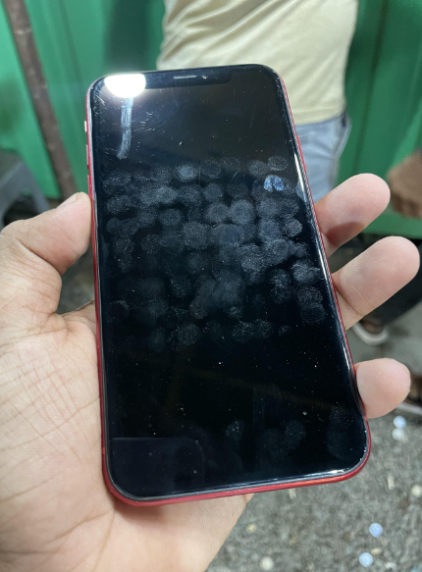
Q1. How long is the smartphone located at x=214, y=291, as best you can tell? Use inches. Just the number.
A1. 6

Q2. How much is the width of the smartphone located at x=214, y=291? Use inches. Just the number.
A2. 3

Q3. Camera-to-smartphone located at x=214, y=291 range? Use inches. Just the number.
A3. 8

